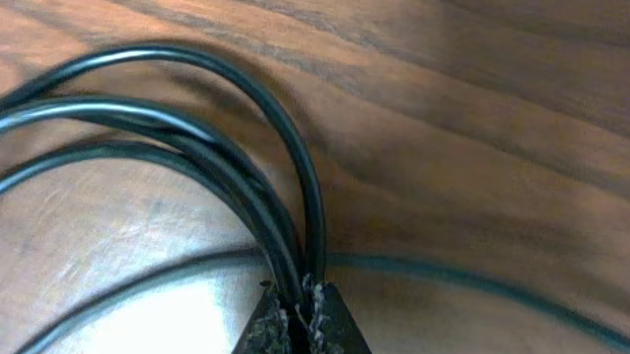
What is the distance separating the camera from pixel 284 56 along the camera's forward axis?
0.117 meters

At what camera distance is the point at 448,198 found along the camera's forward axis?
0.117 metres

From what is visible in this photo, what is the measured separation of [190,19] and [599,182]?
116 millimetres

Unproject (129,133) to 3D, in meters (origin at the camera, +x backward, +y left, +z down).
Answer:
(-0.117, 0.050, -0.012)

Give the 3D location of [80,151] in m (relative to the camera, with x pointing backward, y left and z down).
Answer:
(-0.115, 0.063, -0.007)

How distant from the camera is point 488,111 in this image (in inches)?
4.61

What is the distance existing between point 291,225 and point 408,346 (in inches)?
1.72

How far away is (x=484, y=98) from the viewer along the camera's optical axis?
0.117m

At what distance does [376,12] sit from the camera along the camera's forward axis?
0.385 ft

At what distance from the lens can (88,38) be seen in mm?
117

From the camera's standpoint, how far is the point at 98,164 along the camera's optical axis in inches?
4.60

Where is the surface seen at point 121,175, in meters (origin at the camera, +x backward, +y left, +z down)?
(-0.117, 0.053, 0.000)

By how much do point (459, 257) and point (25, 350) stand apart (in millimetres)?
119

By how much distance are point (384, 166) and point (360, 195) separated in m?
0.010

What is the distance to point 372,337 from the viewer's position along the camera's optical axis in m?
0.116

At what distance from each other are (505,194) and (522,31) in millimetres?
43

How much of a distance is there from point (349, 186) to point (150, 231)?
0.180ft

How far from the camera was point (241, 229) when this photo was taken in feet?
0.382
